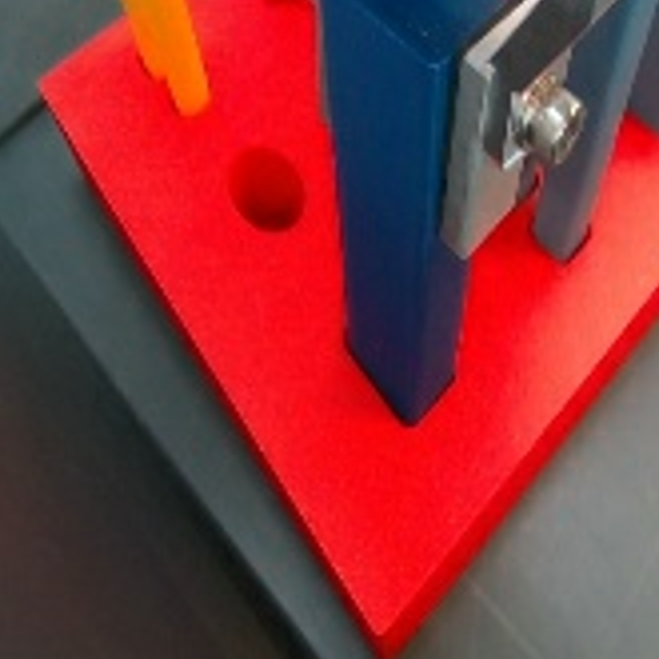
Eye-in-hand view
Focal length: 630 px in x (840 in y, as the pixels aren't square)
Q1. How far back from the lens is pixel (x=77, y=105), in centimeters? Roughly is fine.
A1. 27cm

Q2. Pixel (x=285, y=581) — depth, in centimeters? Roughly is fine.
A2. 24cm

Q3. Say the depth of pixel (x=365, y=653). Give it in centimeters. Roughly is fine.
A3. 23cm

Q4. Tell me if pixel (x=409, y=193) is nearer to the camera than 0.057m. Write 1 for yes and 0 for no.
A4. 0

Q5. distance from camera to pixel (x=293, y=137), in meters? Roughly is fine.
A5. 0.25m

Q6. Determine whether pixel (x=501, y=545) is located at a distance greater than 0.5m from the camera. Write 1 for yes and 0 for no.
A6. 0

